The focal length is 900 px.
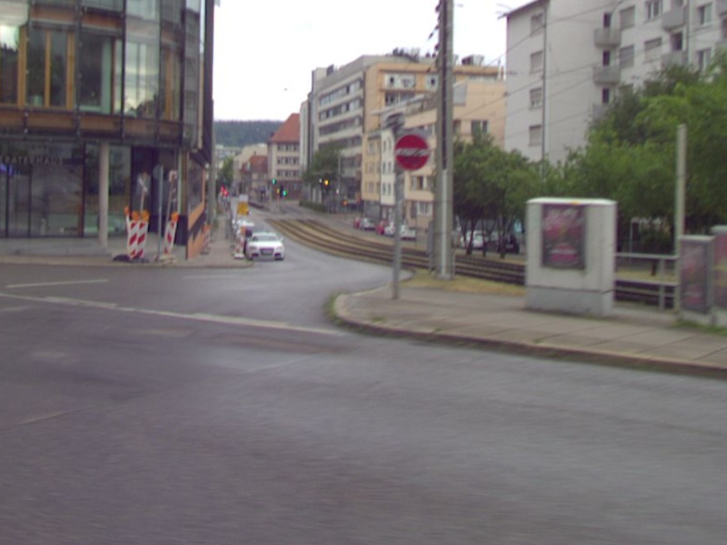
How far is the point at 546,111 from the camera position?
68.0m

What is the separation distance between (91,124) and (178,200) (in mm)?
3661

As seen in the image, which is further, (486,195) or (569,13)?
(569,13)

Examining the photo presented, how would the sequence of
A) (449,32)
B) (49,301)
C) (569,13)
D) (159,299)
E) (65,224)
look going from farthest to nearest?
(569,13) > (65,224) > (449,32) > (159,299) > (49,301)

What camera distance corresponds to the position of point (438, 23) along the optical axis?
24732mm

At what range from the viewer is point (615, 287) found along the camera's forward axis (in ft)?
43.5

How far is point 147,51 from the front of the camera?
2931cm

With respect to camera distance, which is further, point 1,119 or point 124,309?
point 1,119

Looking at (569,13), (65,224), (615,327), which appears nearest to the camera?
(615,327)

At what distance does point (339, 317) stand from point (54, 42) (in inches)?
834

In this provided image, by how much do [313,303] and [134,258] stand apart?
1403 centimetres

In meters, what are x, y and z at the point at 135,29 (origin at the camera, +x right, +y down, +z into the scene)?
(-7.55, -7.82, 28.71)

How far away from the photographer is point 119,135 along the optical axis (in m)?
28.1

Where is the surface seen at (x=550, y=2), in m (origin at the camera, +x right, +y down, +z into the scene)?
(13.76, -19.46, 67.07)

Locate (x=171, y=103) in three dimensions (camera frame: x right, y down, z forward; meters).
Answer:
(-6.80, -5.78, 30.92)

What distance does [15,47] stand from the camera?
28955 millimetres

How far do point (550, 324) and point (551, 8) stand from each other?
60631mm

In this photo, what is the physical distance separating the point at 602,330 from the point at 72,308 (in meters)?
6.78

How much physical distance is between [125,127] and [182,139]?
265 cm

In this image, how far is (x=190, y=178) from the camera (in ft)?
112

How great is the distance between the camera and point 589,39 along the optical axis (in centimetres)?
6801

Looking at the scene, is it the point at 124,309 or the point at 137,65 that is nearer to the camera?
the point at 124,309

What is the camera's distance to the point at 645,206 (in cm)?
3397
